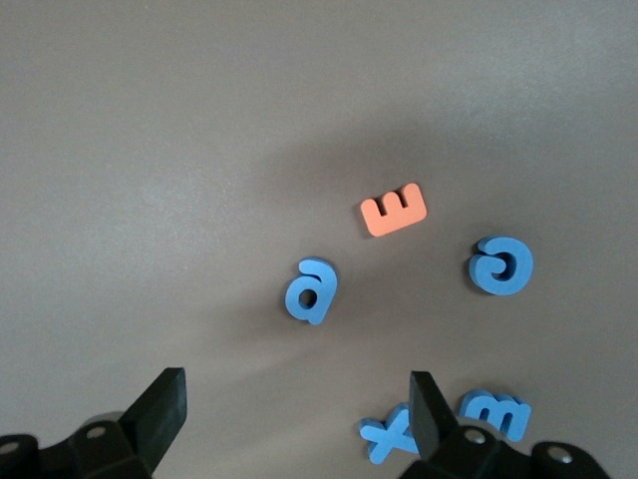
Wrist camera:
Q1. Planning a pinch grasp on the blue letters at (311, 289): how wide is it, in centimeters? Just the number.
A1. 2.4

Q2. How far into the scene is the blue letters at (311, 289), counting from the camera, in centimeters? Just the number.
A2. 21.4

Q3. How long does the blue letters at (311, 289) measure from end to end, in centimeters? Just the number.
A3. 3.4

